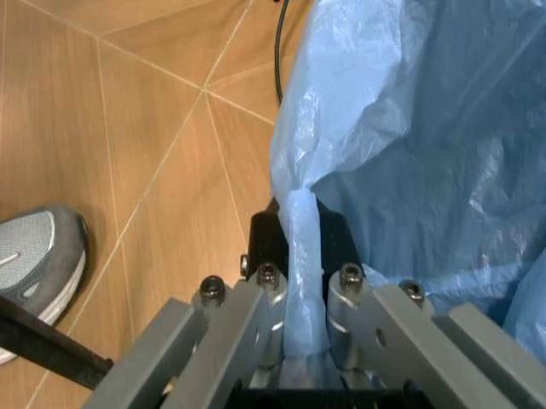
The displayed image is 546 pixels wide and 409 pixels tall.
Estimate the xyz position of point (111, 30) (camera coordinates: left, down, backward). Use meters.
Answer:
(0.245, -0.199, -0.411)

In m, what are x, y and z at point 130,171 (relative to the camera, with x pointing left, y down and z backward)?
(0.178, -0.032, -0.341)

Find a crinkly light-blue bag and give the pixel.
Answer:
(426, 128)

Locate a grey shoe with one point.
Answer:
(34, 256)

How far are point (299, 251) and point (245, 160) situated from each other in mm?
263

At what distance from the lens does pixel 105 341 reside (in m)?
0.285

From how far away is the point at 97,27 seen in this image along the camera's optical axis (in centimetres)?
41.2

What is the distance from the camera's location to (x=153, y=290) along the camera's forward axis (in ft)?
0.985

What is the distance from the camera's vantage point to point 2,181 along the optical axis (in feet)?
1.098

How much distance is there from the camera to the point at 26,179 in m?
0.336

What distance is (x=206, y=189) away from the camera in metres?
0.335

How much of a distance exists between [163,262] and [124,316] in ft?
0.184

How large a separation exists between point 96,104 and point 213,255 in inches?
9.20

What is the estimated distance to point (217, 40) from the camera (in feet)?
1.332

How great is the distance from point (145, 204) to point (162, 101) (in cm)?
11.5

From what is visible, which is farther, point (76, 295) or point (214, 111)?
point (214, 111)

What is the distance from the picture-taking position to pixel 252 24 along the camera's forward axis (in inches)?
16.39

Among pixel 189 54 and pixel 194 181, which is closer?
pixel 194 181

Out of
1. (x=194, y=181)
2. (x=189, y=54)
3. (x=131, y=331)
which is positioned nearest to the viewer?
(x=131, y=331)
